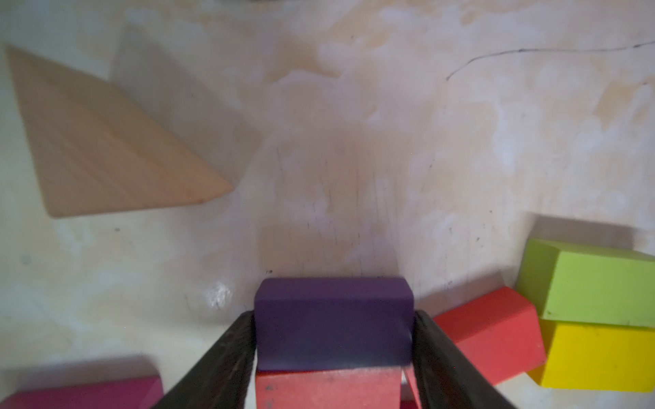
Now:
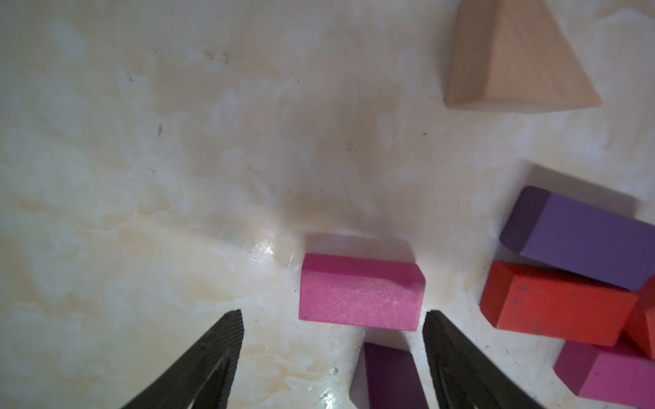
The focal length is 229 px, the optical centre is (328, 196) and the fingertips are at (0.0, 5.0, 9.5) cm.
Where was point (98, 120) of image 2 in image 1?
out of view
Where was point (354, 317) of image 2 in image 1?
out of view
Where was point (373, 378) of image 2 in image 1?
out of view
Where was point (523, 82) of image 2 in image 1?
[88, 194]
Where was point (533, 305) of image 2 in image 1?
[285, 405]
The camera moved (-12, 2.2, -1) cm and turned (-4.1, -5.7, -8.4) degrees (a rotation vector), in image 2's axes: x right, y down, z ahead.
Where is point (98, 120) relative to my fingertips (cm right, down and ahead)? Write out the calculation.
Same point in image 1: out of view, so can't triangulate
Depth: about 11.3 cm
Right of the camera: about -11.4 cm
Down from the camera: about -3.5 cm
From the fingertips = (right, down, depth) - fingertips = (-11.4, -3.5, 11.3) - (0.0, 5.0, 9.5) = (-11.4, -8.5, 1.8) cm
Between the fingers? no
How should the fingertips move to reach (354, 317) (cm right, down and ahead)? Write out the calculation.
Same point in image 1: out of view, so can't triangulate
Depth: about 11.4 cm
Right of the camera: about 1.3 cm
Down from the camera: about 5.7 cm
From the fingertips = (right, down, depth) - fingertips = (1.3, 5.7, 11.4) - (0.0, 5.0, 9.5) = (1.3, 0.7, 1.9) cm
Between the fingers? maybe
